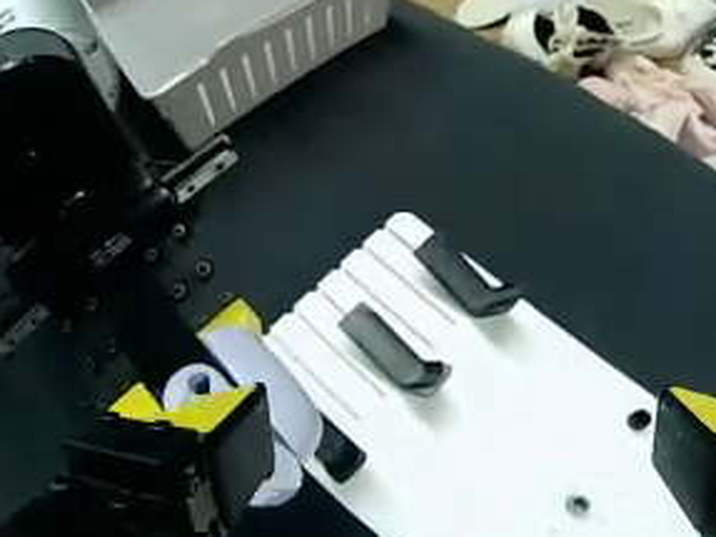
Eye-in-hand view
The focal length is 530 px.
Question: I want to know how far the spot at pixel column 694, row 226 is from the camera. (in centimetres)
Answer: 32.0

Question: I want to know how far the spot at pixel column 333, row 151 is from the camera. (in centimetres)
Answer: 38.6

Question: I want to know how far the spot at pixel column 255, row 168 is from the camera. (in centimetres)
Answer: 38.7

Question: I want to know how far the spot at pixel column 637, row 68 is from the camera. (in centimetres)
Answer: 63.5

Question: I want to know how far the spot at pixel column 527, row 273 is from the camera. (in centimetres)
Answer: 32.2

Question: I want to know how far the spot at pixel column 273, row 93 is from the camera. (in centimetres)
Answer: 42.0

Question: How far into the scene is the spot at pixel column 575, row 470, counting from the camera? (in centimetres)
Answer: 25.7

